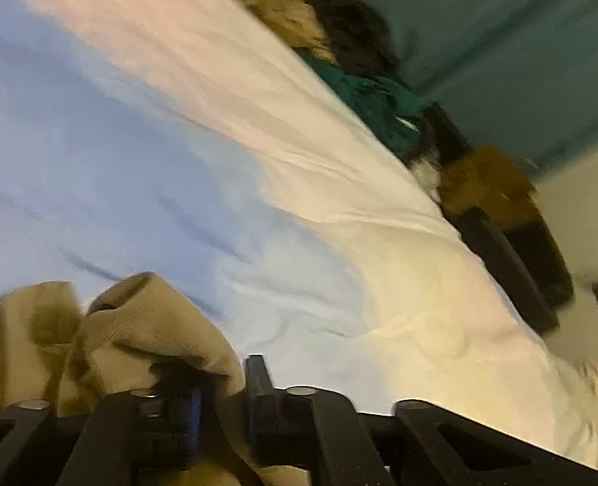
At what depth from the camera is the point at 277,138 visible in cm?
40.4

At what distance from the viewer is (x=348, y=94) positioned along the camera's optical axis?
45.00 inches

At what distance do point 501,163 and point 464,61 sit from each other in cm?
35.9

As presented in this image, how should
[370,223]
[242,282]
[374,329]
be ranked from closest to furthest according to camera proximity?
[242,282], [374,329], [370,223]

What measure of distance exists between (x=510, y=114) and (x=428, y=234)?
55.29 inches

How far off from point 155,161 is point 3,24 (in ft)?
0.367

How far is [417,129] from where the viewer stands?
114.8cm

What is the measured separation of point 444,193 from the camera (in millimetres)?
1634

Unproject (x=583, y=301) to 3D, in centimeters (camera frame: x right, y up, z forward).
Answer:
(100.1, -19.9, 159.8)

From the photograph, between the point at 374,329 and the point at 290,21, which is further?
the point at 290,21

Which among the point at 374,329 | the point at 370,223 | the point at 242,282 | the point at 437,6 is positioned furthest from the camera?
the point at 437,6

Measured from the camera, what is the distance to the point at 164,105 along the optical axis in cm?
29.9

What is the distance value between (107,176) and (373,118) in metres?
1.005

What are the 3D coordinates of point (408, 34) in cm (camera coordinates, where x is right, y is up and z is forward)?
(35.8, 64.9, 151.0)

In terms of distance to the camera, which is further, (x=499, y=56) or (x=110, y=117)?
(x=499, y=56)

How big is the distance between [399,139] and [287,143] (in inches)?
31.19

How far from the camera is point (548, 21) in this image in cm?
148.5

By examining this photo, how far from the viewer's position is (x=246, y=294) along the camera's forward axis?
0.268 metres

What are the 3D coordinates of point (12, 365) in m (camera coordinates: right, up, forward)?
(-0.090, -0.040, 0.144)

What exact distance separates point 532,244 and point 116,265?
5.570ft

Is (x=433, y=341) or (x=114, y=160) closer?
(x=114, y=160)

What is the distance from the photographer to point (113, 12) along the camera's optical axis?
0.983 ft

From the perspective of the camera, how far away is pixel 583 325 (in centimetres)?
155.2
